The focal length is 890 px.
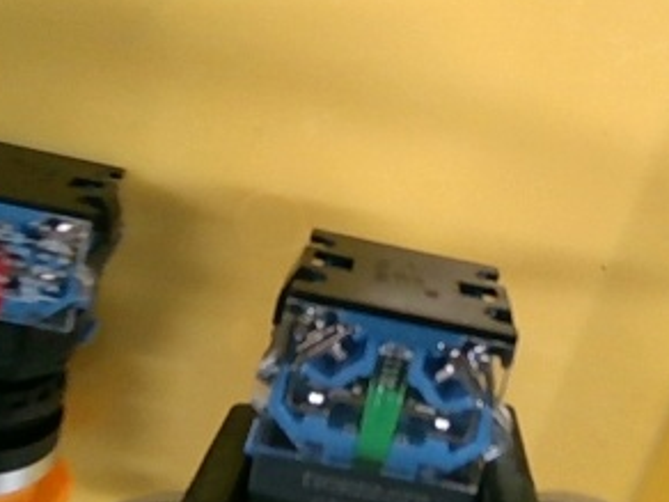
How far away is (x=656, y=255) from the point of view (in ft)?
0.669

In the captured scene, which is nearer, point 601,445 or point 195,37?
point 195,37

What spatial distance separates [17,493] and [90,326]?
3.9 centimetres

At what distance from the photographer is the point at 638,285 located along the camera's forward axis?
207mm

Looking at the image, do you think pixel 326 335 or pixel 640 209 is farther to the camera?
pixel 640 209

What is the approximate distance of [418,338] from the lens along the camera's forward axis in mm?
131

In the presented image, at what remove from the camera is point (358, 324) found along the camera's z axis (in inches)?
5.22

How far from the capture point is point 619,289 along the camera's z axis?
208 mm

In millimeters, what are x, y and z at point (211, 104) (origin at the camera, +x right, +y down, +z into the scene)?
(-26, -31, 189)

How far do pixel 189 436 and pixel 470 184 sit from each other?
9.2cm

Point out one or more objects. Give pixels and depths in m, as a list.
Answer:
- yellow-capped button [386,404]: 0.130 m

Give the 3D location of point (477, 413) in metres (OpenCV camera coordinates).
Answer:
(0.021, 0.023, 0.131)

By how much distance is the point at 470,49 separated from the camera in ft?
0.603

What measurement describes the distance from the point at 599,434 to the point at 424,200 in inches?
3.10

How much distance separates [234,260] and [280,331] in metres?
0.070

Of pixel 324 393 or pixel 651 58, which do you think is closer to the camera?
pixel 324 393

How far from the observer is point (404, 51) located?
184mm

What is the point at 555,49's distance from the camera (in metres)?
0.184
